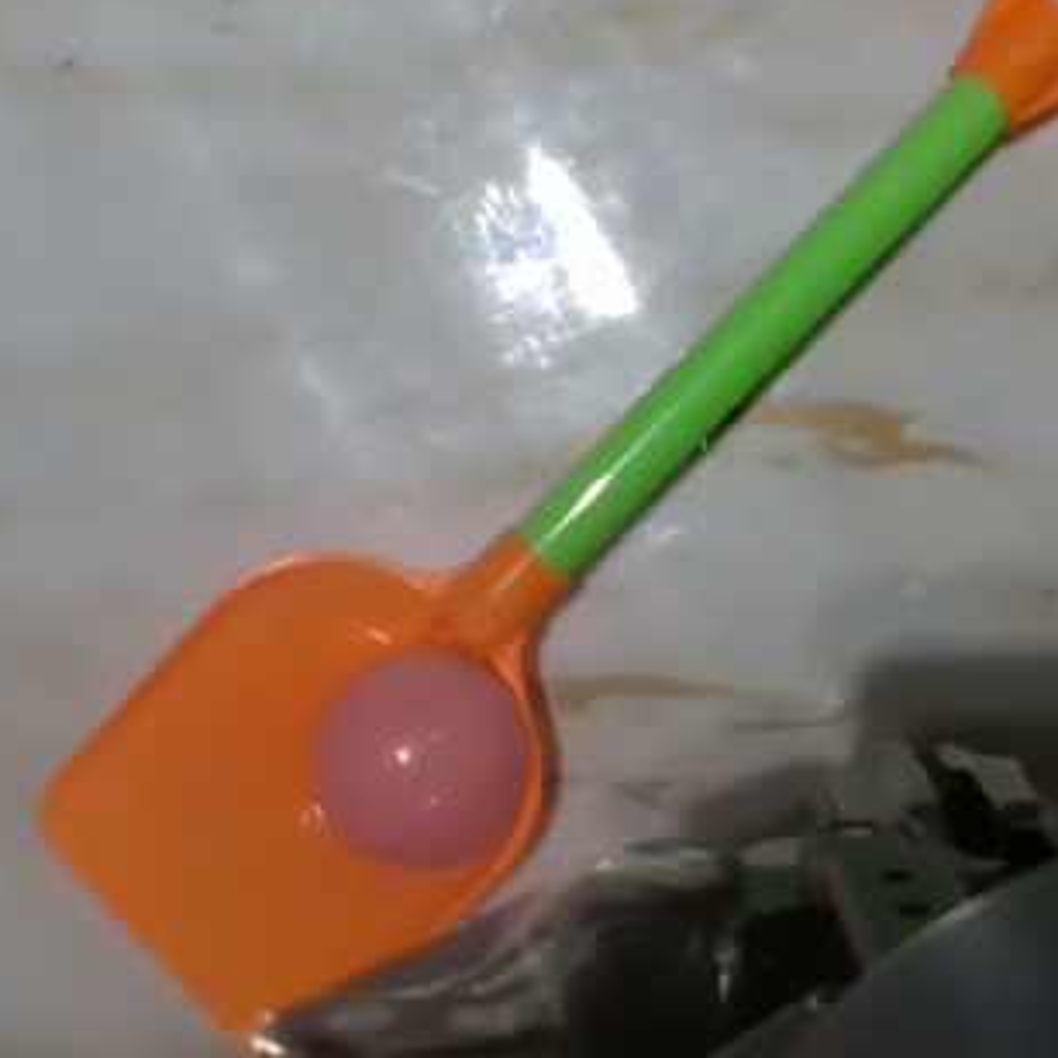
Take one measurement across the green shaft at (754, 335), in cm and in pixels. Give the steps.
Physical size ≈ 16.6 cm
Opposite edges: (539, 556), (991, 92)
Size in the image = sqrt((991 - 539)^2 + (556 - 92)^2) = 648 px
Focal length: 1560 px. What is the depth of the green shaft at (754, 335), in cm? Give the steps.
Depth = focal length * physical size / size in the image = 1560 * 16.6 / 648 = 40.0 cm
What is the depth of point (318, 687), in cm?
40.6
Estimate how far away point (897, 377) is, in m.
0.422
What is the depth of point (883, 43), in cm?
42.2
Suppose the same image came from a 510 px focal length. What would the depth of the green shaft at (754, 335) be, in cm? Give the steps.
Depth = focal length * physical size / size in the image = 510 * 16.6 / 648 = 13.1 cm
